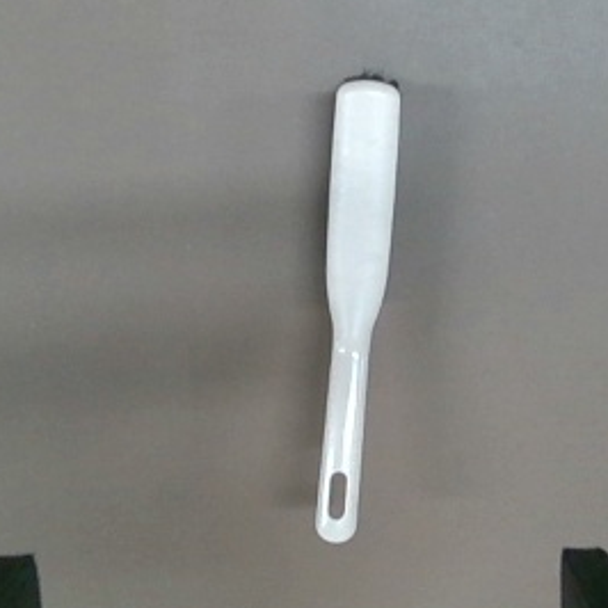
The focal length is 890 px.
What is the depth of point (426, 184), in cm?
57.5
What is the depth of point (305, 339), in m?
0.60
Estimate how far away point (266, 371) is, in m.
0.60
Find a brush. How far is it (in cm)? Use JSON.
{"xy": [360, 266], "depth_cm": 53.5}
